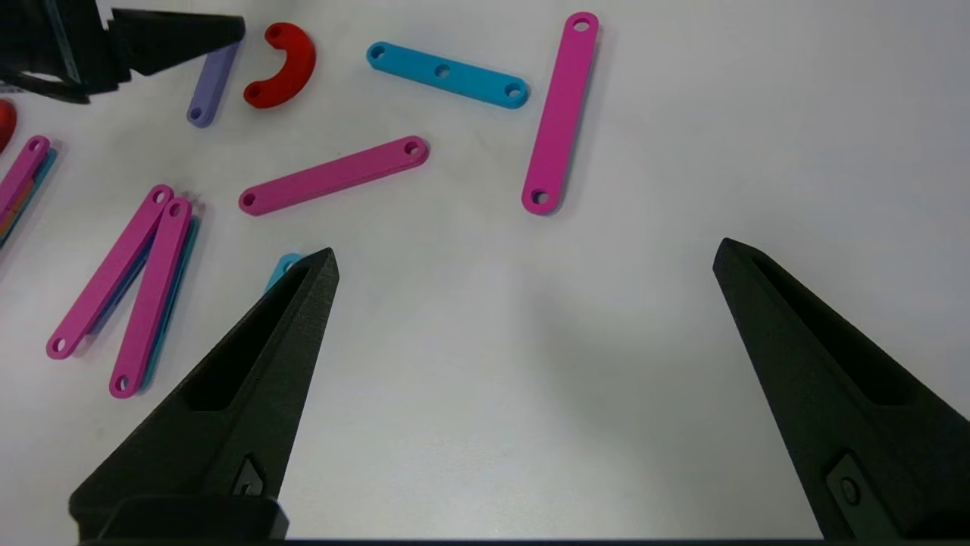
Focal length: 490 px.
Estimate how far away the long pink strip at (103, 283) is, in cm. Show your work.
Real size ≈ 12.9 cm
Edges: (53, 358), (169, 187)
Size in pixels = √((169 − 53)² + (358 − 187)²) = 207 px
Distance from the camera = focal length × real size ÷ size in pixels = 490 × 12.9 ÷ 207 = 30.5 cm
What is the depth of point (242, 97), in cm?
35.3
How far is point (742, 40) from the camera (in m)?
0.279
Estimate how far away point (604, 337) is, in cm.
24.8
